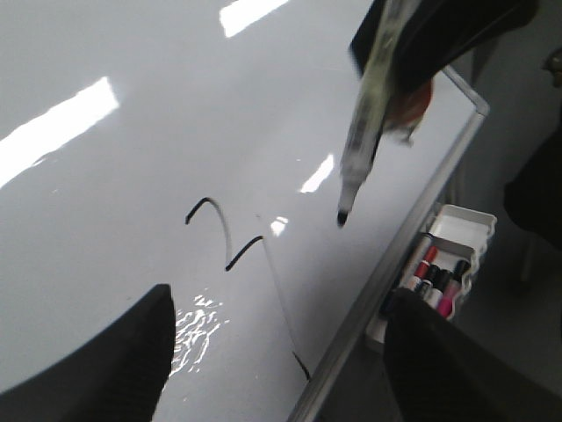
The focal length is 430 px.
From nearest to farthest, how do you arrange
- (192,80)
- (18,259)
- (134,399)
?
(134,399)
(18,259)
(192,80)

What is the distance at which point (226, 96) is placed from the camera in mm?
412

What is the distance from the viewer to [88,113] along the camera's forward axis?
1.111ft

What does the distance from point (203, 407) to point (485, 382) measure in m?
0.28

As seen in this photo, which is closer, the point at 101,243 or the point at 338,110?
the point at 101,243

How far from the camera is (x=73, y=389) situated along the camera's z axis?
2.60 inches

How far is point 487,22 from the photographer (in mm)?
173

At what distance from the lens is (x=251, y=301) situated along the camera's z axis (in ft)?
1.15

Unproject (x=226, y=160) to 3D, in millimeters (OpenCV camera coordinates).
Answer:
(-49, -30, 386)

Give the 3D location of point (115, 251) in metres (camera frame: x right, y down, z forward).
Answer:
(-0.119, 0.041, 0.313)

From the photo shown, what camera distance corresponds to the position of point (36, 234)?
0.957 ft

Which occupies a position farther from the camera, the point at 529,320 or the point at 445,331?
the point at 529,320

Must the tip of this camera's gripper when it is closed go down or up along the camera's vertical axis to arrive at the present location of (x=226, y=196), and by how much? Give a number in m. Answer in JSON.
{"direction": "up", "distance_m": 0.030}

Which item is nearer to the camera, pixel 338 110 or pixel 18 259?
pixel 18 259

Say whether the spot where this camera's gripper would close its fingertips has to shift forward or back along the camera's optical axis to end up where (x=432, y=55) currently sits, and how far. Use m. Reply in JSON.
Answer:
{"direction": "forward", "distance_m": 0.063}

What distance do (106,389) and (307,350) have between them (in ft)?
1.01

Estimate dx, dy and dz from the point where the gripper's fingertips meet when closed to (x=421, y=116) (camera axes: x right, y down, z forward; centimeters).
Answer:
(6.3, -6.7, 7.7)

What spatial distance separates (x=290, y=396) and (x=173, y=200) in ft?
0.58

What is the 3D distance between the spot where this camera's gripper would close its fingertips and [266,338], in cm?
24.2

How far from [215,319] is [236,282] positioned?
0.03m

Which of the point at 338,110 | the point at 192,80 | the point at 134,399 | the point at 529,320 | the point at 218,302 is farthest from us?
the point at 529,320

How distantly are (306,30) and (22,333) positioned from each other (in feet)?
1.34

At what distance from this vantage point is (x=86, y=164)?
0.32m

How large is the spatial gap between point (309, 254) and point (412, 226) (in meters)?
0.14

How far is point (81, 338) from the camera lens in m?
0.28

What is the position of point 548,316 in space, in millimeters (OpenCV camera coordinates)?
(776, 356, 1271)

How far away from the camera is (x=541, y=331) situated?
1.24 meters
